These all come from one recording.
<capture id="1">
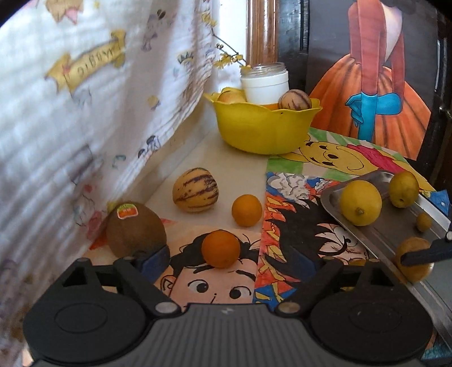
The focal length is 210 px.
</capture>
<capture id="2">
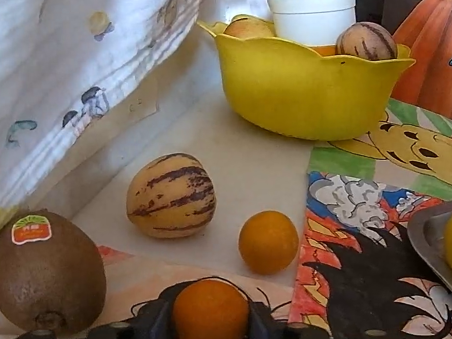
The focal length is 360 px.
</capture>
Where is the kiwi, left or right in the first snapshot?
Left
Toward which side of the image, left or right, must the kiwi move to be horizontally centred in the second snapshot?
Right
